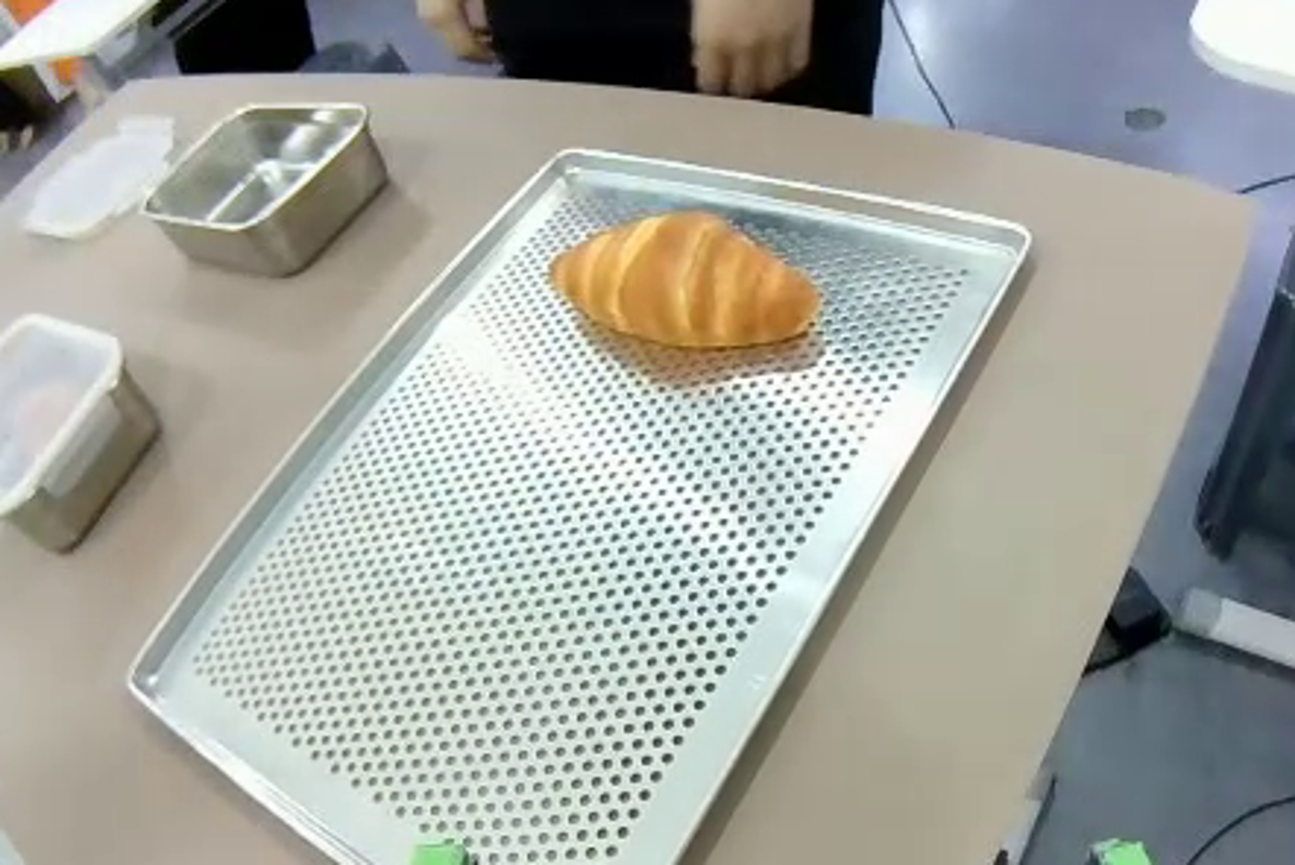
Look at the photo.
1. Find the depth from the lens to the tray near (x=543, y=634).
43.6 centimetres.
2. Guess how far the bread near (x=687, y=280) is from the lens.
47.7 centimetres.
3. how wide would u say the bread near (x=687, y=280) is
6.7 centimetres.
